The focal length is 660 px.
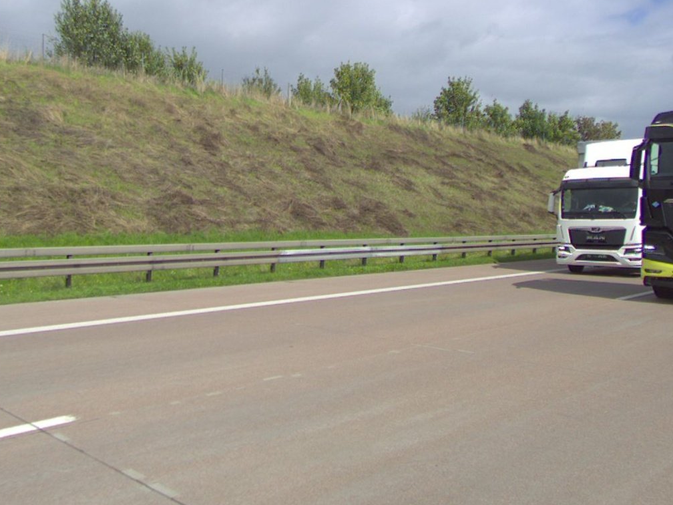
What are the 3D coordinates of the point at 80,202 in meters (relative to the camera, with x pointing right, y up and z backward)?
(-7.52, 1.40, -18.58)

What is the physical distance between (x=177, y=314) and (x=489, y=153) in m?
43.9

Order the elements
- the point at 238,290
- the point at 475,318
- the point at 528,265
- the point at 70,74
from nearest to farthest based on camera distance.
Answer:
the point at 475,318 < the point at 238,290 < the point at 528,265 < the point at 70,74

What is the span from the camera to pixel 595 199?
21353mm

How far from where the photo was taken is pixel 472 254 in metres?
24.9

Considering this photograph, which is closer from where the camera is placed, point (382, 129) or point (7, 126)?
point (7, 126)

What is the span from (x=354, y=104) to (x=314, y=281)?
37011 mm

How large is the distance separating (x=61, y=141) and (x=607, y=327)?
696 inches

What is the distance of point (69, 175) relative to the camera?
64.3 ft

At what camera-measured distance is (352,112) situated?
4269 centimetres

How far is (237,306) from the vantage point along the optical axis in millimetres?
11062

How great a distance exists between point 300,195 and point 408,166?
12.9 m

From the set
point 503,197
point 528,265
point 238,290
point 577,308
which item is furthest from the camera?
point 503,197

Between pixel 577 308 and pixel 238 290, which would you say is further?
pixel 238 290

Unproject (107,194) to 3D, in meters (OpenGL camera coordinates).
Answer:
(-7.00, 1.68, -19.41)

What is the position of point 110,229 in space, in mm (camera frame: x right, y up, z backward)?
(-6394, 610, -18055)

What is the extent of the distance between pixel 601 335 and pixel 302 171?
70.9 ft

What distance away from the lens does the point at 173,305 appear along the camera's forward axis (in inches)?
436

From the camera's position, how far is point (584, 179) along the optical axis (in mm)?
20468

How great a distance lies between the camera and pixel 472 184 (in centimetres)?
4148

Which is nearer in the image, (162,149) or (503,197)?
(162,149)

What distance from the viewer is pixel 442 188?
1512 inches

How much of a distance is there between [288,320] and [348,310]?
5.22 ft
